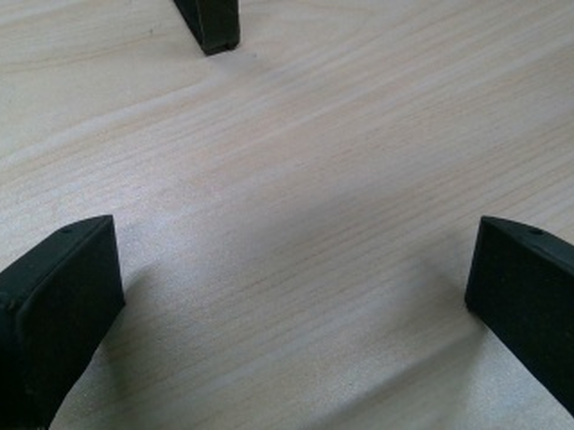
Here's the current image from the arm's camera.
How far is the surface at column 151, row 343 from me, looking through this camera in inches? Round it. 4 in
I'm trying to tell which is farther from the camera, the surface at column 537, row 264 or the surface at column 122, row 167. The surface at column 122, row 167
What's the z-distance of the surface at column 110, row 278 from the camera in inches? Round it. 3 in
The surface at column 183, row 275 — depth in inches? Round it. 5 in
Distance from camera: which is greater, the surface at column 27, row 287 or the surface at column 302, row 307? The surface at column 302, row 307
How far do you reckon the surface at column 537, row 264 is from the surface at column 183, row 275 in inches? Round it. 4 in
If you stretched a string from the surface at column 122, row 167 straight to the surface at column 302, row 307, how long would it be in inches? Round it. 3 in
